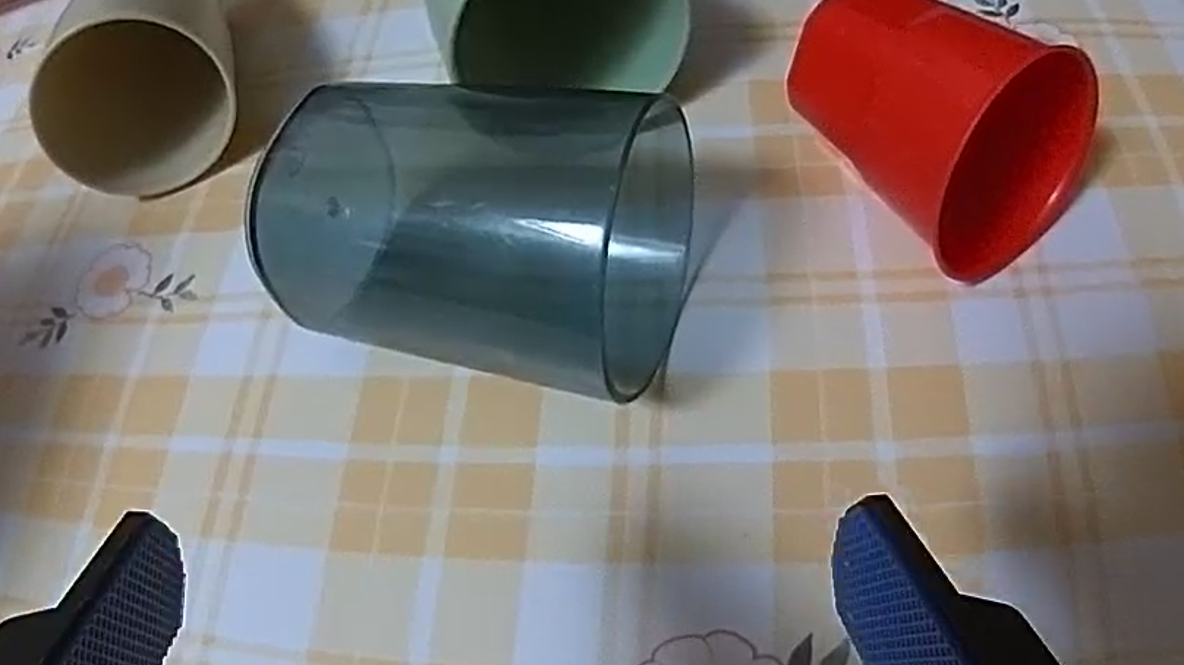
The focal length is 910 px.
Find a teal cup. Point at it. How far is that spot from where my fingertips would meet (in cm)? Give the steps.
Where the fingertips would meet: at (506, 538), depth ≈ 12.9 cm
Teal cup: at (494, 230), depth ≈ 18.7 cm
Forward = object depth − fingertip depth = 18.7 − 12.9 = 5.8 cm
Right of the fingertips ≈ -0.2 cm
Down from the fingertips ≈ -4.8 cm
Straight-line distance = √(forward² + right² + down²) = √(5.8² + (-0.2)² + (-4.8)²) = 7.5 cm
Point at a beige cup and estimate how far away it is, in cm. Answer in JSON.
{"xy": [135, 84], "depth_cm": 31.3}
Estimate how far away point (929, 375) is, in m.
0.20
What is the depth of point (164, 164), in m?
0.31
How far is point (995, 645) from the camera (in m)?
0.08
